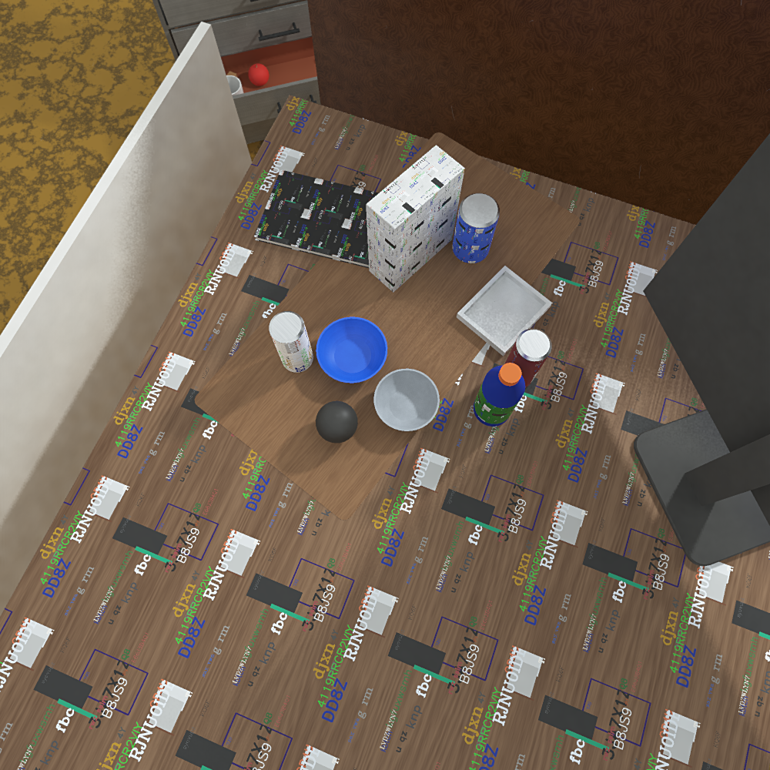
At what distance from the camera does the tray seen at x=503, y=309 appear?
112.1 cm.

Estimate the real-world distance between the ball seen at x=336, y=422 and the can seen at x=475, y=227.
Close to 38.3 cm.

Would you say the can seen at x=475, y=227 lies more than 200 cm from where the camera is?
no

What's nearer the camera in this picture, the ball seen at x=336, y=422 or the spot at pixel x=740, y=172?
The spot at pixel x=740, y=172 is nearer.

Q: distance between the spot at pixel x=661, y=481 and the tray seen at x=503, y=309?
~37.6 cm

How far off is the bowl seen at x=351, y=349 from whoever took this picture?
Its depth is about 109.6 cm.

